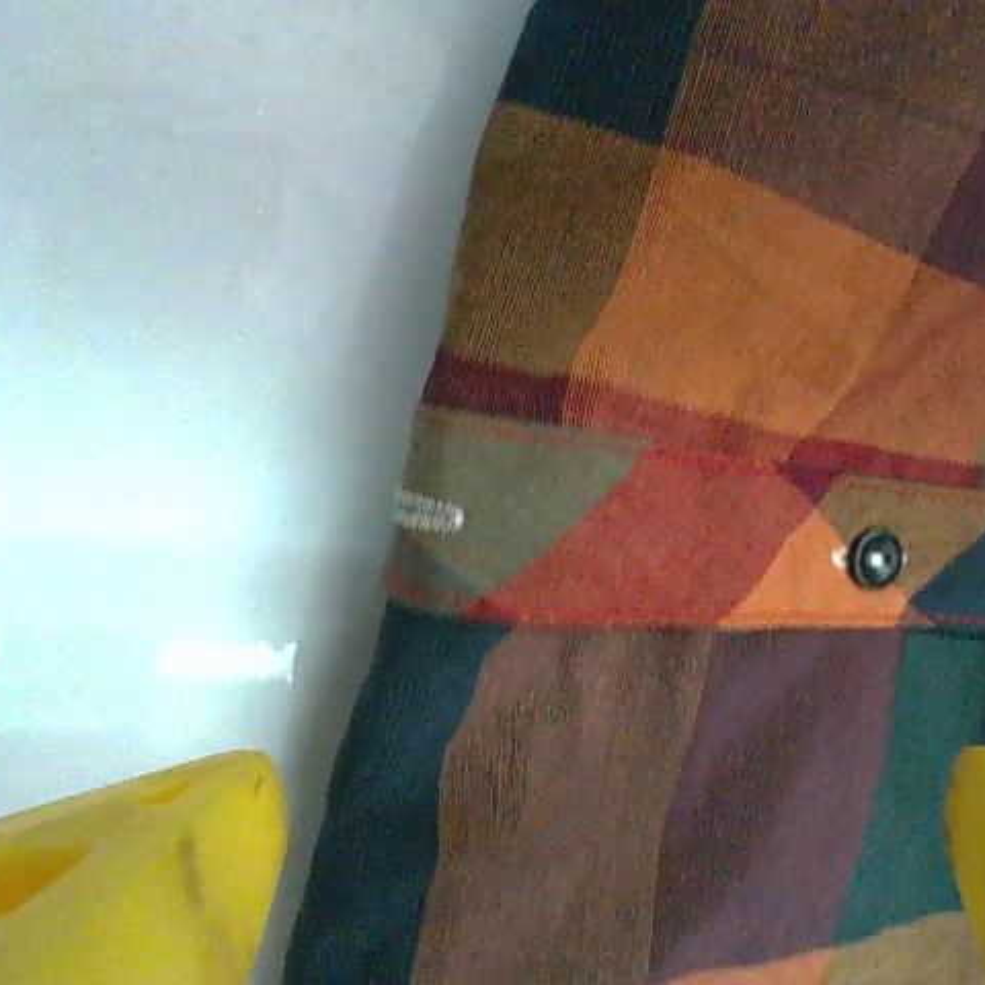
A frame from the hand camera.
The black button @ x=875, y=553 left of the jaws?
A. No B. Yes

A

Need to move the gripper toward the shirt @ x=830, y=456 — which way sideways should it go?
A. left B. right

B

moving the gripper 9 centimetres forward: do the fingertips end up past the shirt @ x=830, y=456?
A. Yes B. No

A

